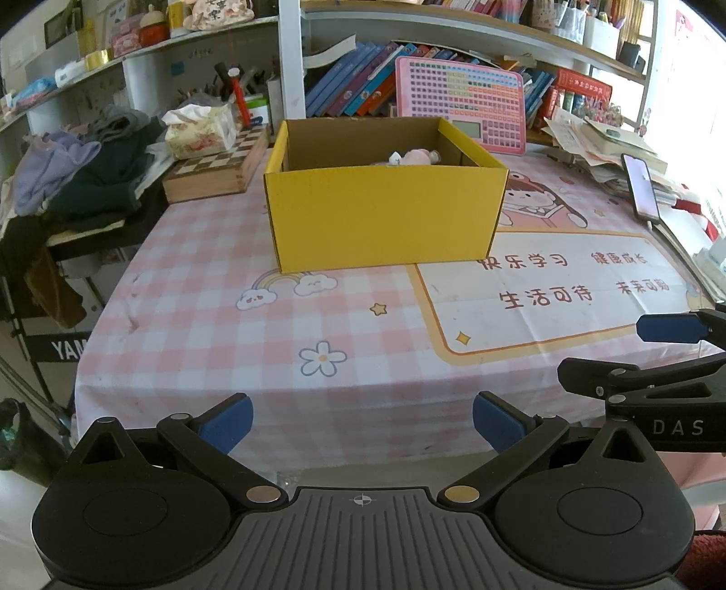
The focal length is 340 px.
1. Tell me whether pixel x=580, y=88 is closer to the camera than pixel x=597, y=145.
No.
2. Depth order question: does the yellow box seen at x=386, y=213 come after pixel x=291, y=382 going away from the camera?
Yes.
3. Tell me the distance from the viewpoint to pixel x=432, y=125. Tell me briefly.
I'd say 45.4 cm.
